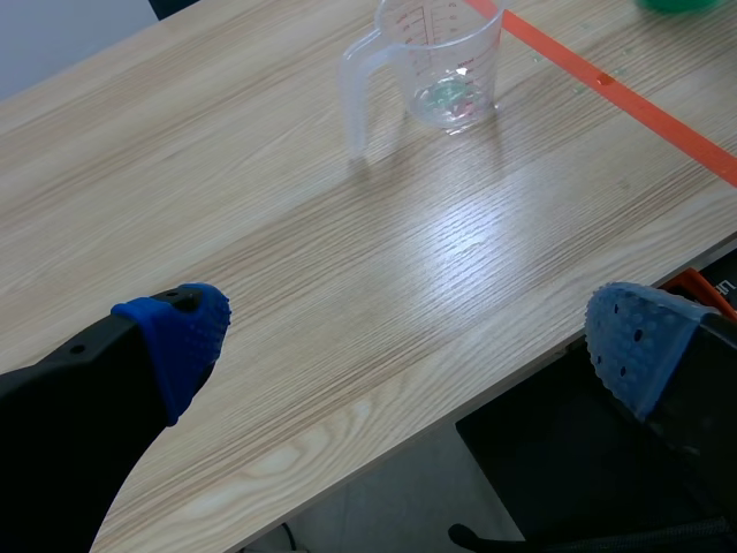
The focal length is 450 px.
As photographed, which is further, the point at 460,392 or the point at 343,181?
the point at 343,181

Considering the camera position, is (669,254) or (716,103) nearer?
(669,254)

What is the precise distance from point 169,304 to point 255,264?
10.35 inches

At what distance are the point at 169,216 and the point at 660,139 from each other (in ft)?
1.290

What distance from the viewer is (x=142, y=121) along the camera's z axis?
0.465 metres

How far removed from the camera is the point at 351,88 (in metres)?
0.331

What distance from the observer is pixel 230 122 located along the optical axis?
0.435 m

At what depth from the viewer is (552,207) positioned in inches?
12.52

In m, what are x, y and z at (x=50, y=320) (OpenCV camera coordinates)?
(-0.259, 0.028, 0.359)

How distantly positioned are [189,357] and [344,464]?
0.193m

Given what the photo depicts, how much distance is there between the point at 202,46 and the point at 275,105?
6.36 inches

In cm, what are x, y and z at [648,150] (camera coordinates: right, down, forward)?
(20.0, -9.8, 32.4)

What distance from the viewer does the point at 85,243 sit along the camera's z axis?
0.394m

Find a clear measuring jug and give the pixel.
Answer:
(443,65)

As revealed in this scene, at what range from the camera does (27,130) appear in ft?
1.637

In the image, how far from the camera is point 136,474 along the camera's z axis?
0.284 metres

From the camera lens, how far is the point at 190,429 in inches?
11.51
